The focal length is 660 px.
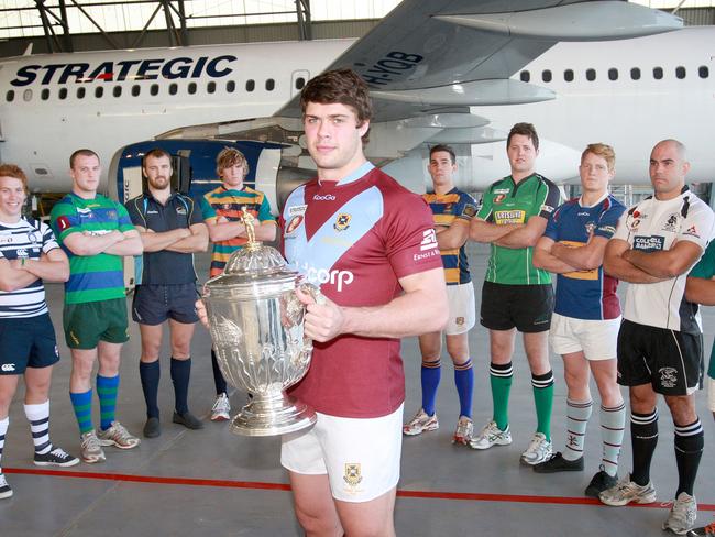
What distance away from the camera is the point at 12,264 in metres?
3.18

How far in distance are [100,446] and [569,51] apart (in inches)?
334

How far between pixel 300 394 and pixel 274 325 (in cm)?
48

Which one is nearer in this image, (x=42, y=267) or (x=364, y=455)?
(x=364, y=455)

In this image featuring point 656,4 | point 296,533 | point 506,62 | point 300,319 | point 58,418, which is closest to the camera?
point 300,319

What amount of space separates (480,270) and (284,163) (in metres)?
3.52

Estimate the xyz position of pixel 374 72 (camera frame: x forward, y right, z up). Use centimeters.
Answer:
(699, 18, 208)

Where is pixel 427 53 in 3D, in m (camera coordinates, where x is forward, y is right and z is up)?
(6.46, 0.68, 2.10)

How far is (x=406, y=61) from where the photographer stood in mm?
6645

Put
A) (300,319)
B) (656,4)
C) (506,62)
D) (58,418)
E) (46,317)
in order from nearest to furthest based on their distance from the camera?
(300,319)
(46,317)
(58,418)
(506,62)
(656,4)

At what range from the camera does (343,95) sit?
1.65 metres

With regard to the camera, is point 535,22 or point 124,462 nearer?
point 124,462

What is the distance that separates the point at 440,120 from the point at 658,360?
538cm

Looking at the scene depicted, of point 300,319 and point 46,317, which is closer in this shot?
point 300,319

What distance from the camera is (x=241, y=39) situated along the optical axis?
20766mm

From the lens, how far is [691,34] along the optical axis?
9.48 metres

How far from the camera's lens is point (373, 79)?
7199 millimetres

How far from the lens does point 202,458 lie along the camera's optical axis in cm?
372

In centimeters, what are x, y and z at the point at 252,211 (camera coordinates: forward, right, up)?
(446, -71, 38)

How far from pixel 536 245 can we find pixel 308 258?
200 centimetres

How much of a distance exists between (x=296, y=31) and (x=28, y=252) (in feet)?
62.0

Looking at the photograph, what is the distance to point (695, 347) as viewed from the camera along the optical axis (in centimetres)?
280

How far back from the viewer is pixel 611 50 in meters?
9.49
